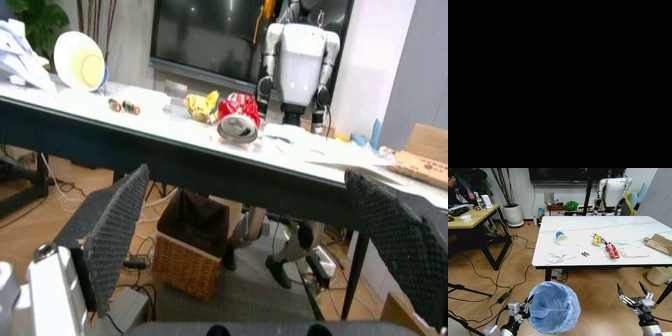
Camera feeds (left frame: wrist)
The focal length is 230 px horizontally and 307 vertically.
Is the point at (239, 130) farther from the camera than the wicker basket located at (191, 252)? no
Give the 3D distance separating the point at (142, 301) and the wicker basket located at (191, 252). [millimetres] Somewhere around 309 millimetres.
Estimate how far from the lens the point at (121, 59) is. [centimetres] Close to 253.8 centimetres.
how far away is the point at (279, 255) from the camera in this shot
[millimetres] 1298 millimetres from the camera.
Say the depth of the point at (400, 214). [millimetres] Around 84 millimetres.
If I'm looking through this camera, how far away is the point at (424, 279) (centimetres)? The camera is 7.6 centimetres from the point at (424, 279).
